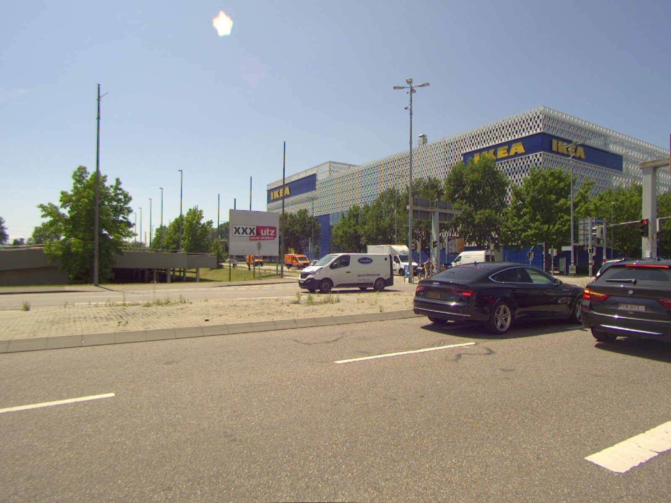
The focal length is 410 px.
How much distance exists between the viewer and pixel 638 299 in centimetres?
647

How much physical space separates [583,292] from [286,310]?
5802mm

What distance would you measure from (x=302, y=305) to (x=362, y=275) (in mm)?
10830

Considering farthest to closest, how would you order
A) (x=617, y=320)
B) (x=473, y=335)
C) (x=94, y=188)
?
(x=94, y=188)
(x=473, y=335)
(x=617, y=320)

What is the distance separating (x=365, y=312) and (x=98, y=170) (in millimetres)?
25933

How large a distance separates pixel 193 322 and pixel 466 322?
5.79 m

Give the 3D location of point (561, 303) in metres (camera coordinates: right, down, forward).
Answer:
(3.82, 0.84, 7.19)

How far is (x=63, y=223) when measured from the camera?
86.2 feet

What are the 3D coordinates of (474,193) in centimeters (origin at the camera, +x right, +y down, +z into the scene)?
(2333, -934, 7076)

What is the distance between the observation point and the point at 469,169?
7179 cm

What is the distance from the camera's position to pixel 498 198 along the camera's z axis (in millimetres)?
72453

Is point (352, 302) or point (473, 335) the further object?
point (352, 302)

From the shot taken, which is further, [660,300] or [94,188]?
[94,188]

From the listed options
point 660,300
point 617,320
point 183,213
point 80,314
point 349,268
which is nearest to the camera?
point 660,300

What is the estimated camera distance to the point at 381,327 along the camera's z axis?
27.9ft

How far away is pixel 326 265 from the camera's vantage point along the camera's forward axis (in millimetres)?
20504

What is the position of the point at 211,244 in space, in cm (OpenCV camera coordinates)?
(-1847, -106, 6080)

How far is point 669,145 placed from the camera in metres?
19.0

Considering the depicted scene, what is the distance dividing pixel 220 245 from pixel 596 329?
59458 millimetres

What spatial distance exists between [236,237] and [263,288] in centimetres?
1928

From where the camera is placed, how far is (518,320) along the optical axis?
31.5 feet

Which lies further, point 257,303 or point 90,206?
point 90,206

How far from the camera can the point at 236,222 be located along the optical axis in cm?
3935
